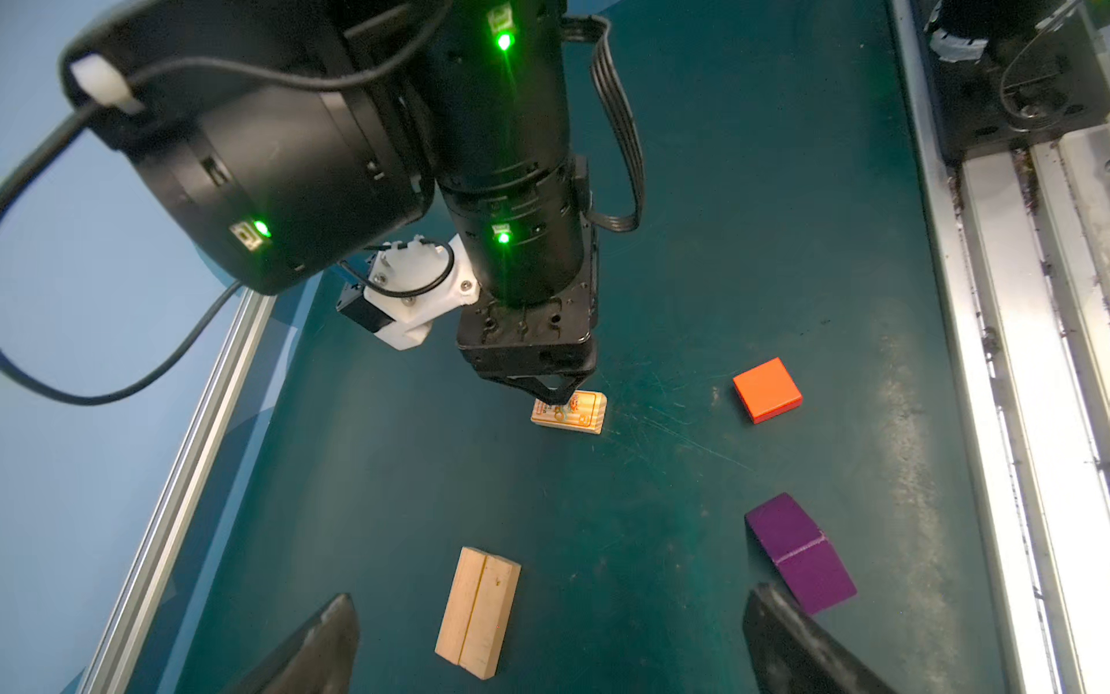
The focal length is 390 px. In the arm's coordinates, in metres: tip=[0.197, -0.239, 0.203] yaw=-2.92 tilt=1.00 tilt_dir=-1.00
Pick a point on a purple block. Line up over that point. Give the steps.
Purple block: at (801, 552)
Where the gripper would land: (686, 590)
Error right in the image ~ 0.067 m
Error up in the image ~ 0.018 m
Image right, in the arm's axes = (cos(yaw), sin(yaw)) = (cos(-2.92), sin(-2.92)) = (-0.976, -0.220)
Image up, in the arm's axes = (-sin(yaw), cos(yaw)) = (0.220, -0.976)
Move = error right * image right + error up * image up = 0.067 * (-0.976, -0.220) + 0.018 * (0.220, -0.976) = (-0.061, -0.032) m
New position = tip + move = (0.197, -0.239) + (-0.061, -0.032) = (0.136, -0.271) m
Length of the move = sqrt((-0.061)**2 + (-0.032)**2) = 0.069 m
Already lined up (within 0.02 m)? 0.069 >= 0.02, so no
